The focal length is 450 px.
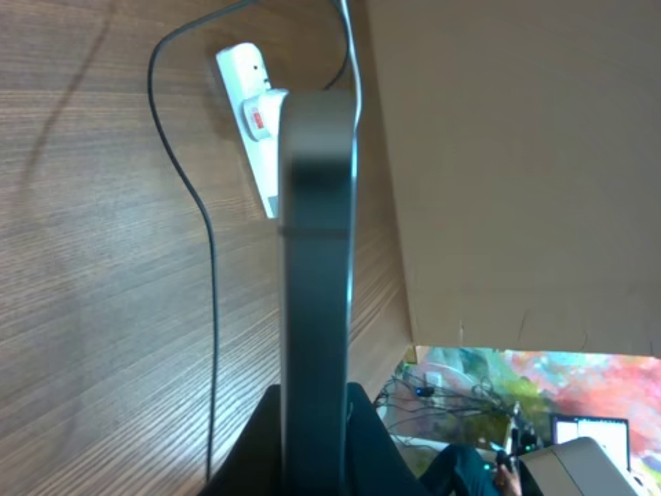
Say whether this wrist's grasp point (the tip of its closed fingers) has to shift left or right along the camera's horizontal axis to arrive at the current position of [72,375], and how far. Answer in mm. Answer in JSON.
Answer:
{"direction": "left", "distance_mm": 200}

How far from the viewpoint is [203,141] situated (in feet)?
1.559

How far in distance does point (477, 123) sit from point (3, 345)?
2.508ft

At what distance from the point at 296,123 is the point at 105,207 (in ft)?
1.211

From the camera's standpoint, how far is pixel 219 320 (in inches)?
19.21

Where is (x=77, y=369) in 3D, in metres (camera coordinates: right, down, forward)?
(-0.202, 0.098, 0.348)

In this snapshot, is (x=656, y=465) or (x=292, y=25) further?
(x=656, y=465)

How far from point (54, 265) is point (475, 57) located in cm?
72.9

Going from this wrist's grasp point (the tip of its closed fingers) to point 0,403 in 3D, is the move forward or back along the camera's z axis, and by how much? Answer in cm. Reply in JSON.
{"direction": "forward", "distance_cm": 20.4}

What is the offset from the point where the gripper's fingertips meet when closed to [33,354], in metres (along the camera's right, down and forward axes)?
(-0.214, 0.045, 0.224)

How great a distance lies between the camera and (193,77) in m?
0.467

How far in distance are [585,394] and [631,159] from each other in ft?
6.242

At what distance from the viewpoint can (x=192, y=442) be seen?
0.447 metres

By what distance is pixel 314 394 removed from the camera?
0.063 meters

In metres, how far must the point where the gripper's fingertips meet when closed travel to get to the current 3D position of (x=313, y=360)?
0.037

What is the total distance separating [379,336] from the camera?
0.853 m

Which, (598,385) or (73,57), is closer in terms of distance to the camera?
(73,57)

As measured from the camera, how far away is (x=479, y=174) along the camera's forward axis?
0.835 m

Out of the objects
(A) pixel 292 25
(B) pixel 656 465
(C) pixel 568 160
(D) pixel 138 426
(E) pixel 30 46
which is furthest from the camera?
(B) pixel 656 465

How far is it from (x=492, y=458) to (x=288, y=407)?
7.111 ft

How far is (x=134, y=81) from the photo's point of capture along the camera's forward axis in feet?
1.320

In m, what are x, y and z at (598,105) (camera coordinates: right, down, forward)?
(0.425, -0.226, 0.718)

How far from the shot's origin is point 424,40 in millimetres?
812

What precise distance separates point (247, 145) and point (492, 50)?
489 mm

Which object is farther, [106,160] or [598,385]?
[598,385]

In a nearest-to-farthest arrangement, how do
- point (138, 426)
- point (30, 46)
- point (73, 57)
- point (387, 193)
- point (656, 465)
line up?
point (30, 46) → point (73, 57) → point (138, 426) → point (387, 193) → point (656, 465)

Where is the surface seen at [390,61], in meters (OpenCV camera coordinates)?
(0.113, -0.354, 0.851)
